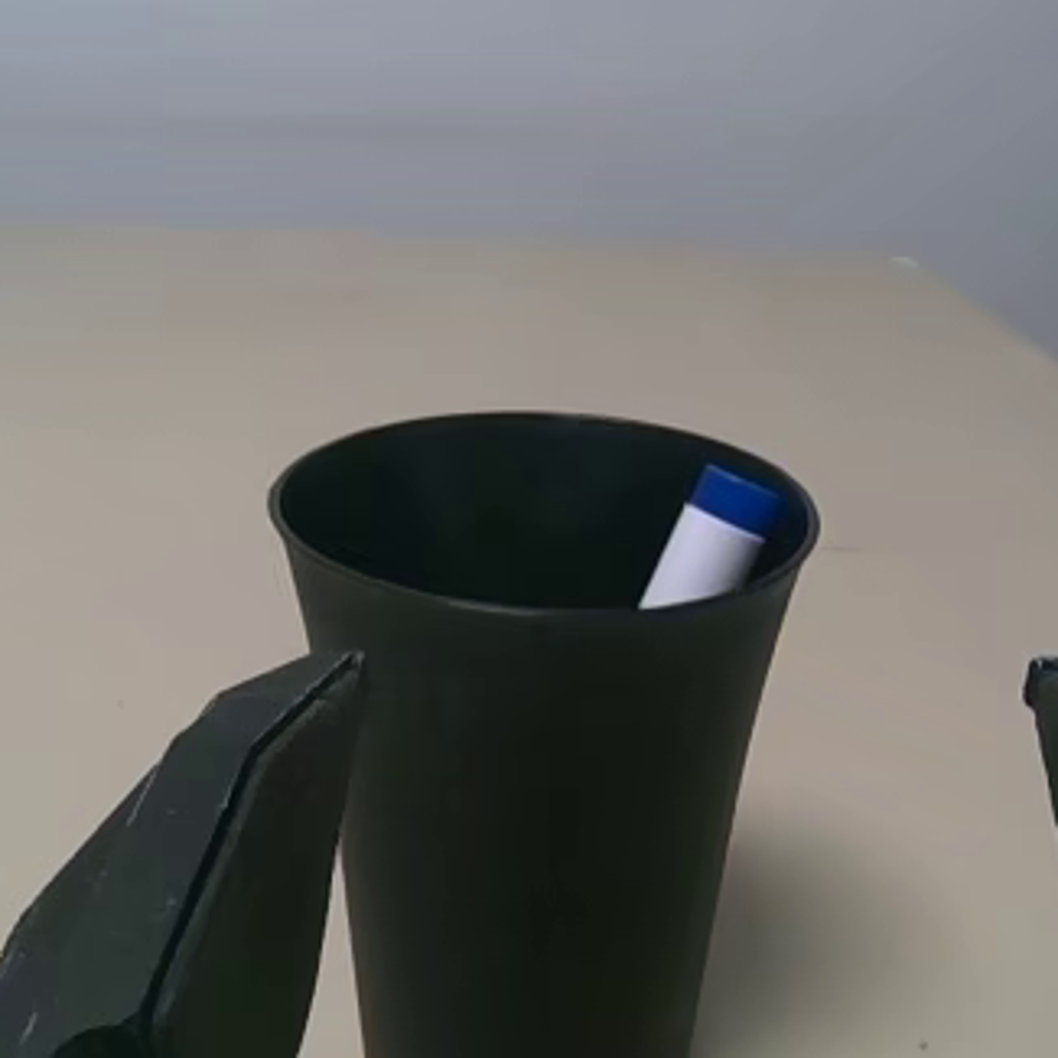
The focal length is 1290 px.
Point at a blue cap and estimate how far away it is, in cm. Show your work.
Position in the image: (727, 496)
Opposite edges: (696, 484), (777, 519)
Apparent size = √((777 - 696)² + (519 - 484)²) = 88 px
Real size ≈ 1.4 cm
Distance = focal length × real size / apparent size = 1290 × 1.4 / 88 = 20.5 cm
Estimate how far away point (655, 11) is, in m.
1.25
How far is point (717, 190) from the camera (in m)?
1.33
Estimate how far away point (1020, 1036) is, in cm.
25.5
